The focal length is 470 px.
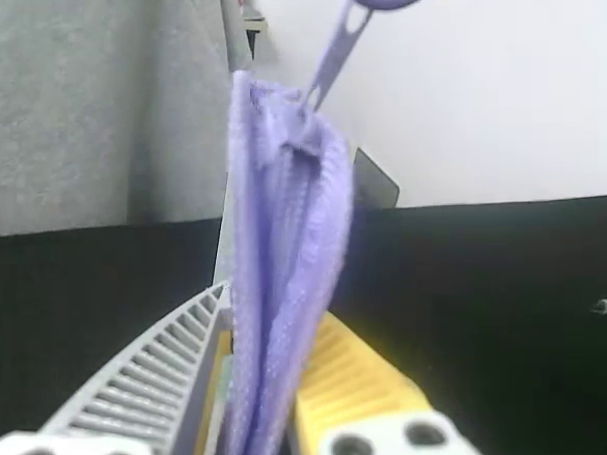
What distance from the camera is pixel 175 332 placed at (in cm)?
10.8

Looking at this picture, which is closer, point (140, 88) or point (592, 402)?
point (592, 402)

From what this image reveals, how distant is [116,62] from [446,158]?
0.872 meters

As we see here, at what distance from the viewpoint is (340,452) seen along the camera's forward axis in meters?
0.076

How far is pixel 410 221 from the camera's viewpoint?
44.4 centimetres

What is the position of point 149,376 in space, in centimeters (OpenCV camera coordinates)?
(-2.9, 2.8, 8.9)

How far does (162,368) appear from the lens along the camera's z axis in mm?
91

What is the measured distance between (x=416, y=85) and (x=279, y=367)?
1.250 metres

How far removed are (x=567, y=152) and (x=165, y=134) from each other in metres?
0.693

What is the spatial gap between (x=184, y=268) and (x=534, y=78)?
79.5cm

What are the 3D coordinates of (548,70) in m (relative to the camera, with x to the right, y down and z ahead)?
(0.441, -0.282, 0.860)

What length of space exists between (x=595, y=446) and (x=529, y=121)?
2.418ft

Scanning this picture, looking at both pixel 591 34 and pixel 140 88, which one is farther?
pixel 591 34

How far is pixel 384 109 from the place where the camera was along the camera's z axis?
1396 millimetres

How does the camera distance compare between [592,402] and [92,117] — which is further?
[92,117]

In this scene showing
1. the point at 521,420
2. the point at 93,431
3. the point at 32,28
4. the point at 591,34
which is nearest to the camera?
the point at 93,431

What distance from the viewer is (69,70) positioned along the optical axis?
0.428m

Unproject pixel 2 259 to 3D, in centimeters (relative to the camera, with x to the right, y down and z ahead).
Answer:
(-23.3, 2.5, 36.0)

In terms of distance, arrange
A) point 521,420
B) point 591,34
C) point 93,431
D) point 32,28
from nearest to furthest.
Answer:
point 93,431 < point 521,420 < point 32,28 < point 591,34

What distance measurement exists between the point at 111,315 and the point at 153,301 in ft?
0.099

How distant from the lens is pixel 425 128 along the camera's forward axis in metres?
1.215

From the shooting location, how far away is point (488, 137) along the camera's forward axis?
1.011 metres

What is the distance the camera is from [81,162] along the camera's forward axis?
46.4cm
